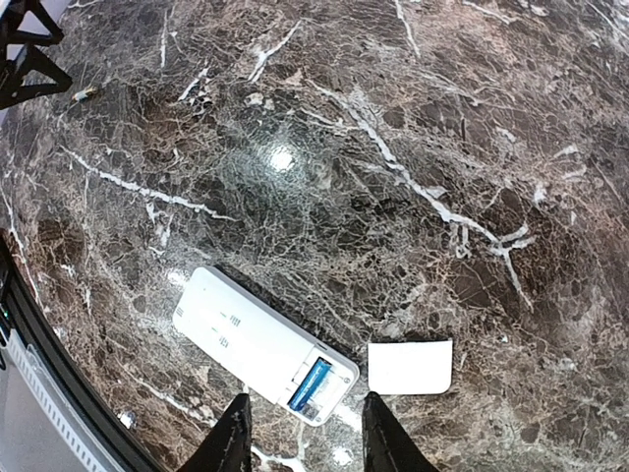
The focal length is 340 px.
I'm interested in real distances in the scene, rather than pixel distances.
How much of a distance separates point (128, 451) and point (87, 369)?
0.319ft

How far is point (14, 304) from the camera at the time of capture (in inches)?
13.49

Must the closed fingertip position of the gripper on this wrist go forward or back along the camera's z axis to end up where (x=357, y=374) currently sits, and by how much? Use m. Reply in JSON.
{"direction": "forward", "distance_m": 0.112}

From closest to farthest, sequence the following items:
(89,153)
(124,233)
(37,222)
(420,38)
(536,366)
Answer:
(536,366)
(420,38)
(124,233)
(89,153)
(37,222)

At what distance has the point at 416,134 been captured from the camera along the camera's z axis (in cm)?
21.6

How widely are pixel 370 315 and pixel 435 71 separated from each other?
0.594 ft

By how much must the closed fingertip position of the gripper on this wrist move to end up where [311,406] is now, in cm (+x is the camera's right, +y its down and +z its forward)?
(0.4, 6.2, 11.4)

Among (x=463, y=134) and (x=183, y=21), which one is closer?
(x=463, y=134)

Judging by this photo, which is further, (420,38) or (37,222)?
(37,222)

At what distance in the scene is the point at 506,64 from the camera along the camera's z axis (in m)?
0.199

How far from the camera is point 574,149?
182 millimetres

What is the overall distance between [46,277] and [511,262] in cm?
46.2

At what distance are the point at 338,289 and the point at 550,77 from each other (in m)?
0.229

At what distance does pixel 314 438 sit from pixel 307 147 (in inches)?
8.42

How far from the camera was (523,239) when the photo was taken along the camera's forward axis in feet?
0.625

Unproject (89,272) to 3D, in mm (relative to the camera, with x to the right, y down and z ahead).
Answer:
(-219, 37, 293)

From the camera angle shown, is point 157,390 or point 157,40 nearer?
point 157,390

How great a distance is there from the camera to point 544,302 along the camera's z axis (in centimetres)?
18.2

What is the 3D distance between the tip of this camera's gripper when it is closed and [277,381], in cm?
12.8

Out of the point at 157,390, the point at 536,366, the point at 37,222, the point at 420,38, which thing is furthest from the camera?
the point at 37,222

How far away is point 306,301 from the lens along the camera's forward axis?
229mm

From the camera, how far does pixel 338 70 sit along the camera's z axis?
23.5cm

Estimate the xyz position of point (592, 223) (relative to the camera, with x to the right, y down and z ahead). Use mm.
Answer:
(199, -9, 175)

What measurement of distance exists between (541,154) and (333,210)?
0.506 ft

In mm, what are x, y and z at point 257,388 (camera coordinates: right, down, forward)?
(-33, 105, 216)

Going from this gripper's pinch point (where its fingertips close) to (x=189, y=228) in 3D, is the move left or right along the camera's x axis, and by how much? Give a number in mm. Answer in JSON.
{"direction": "left", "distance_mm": 94}

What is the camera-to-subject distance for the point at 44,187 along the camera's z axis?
33.3 centimetres
